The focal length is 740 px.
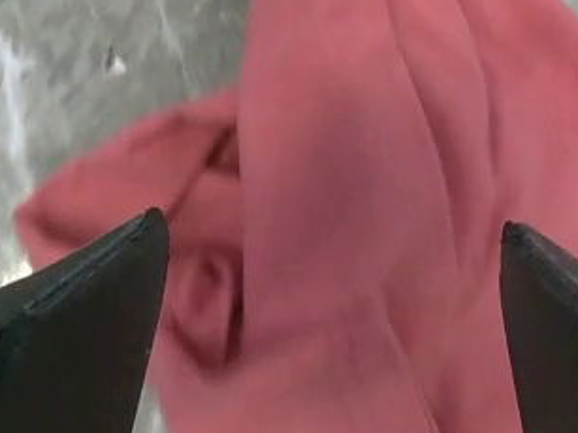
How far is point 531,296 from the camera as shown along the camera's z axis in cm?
11.9

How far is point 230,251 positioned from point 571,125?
0.163m

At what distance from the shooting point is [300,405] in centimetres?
25.2

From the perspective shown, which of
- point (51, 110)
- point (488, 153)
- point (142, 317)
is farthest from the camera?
point (51, 110)

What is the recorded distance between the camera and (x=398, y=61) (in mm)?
266

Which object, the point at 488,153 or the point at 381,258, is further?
the point at 488,153

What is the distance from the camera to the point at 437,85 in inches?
10.93

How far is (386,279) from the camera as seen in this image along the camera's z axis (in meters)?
0.254

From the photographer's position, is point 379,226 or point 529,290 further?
point 379,226

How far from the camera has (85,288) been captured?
111 mm

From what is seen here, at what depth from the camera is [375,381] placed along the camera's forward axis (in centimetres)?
24.6

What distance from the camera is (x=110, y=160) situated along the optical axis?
29.2cm

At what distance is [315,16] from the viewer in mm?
271

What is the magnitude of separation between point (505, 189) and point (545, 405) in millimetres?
193

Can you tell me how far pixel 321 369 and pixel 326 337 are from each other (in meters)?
0.011

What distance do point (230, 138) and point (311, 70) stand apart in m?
0.050

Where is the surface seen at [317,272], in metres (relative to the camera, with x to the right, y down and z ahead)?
(0.010, 0.018, 0.252)

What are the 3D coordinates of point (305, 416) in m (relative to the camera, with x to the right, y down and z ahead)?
(0.006, 0.066, 0.253)

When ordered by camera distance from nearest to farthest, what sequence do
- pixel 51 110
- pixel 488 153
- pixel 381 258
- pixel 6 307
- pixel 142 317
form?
pixel 6 307, pixel 142 317, pixel 381 258, pixel 488 153, pixel 51 110

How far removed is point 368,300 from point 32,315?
0.543 feet

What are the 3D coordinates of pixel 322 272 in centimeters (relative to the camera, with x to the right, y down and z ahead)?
(1.2, 1.8, 25.2)

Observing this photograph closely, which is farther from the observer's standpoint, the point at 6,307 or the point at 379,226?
the point at 379,226

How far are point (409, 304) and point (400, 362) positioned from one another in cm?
2.4
